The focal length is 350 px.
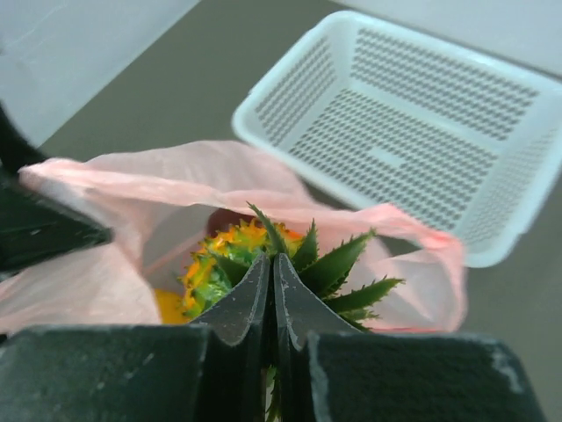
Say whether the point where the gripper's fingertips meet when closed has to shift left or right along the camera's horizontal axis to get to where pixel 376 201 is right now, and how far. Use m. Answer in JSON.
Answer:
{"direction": "right", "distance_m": 0.131}

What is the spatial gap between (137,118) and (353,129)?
0.373 metres

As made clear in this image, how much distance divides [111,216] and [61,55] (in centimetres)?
54.3

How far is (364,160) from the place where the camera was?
49.8 centimetres

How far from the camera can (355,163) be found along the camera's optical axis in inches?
19.65

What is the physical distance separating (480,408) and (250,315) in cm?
6.0

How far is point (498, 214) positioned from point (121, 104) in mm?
617

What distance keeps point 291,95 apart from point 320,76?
66mm

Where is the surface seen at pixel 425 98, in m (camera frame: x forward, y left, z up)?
(0.499, -0.208, 0.168)

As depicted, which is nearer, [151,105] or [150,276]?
[150,276]

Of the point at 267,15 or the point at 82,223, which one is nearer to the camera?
the point at 82,223

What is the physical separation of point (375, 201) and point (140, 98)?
45.6cm

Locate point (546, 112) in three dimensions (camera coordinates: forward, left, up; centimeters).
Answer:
(41.0, -31.7, 12.2)

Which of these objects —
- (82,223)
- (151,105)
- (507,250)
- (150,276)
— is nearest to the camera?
(82,223)

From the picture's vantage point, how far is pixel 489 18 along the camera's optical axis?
52.7 cm

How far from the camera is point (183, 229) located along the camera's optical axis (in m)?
0.491

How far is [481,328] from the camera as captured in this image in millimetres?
394

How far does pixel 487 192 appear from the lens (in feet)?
1.459

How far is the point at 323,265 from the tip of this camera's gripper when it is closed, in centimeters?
2.3

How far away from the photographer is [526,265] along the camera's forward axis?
41.6cm

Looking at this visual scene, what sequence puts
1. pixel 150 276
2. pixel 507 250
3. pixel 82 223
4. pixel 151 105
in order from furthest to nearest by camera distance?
pixel 151 105, pixel 150 276, pixel 507 250, pixel 82 223

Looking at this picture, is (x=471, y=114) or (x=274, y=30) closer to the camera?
(x=471, y=114)

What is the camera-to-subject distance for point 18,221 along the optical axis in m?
0.237

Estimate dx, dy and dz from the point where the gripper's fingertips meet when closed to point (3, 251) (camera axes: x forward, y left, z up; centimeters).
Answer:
(9.3, 19.6, -0.7)

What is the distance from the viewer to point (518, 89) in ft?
1.372

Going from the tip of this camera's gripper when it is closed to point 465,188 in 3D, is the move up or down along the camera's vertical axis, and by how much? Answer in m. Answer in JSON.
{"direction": "up", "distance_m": 0.055}

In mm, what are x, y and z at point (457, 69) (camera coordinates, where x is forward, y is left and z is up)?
(446, -229, 190)
